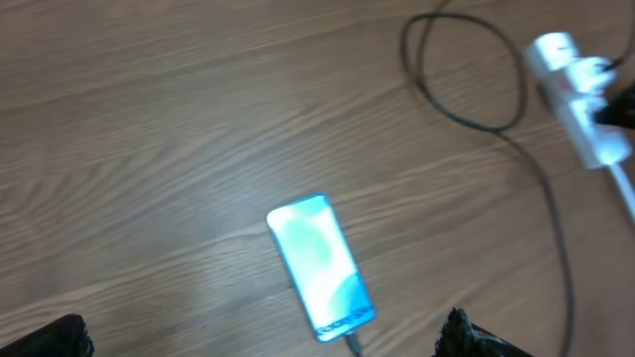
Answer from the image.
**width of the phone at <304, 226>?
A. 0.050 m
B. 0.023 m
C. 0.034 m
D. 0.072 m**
D. 0.072 m

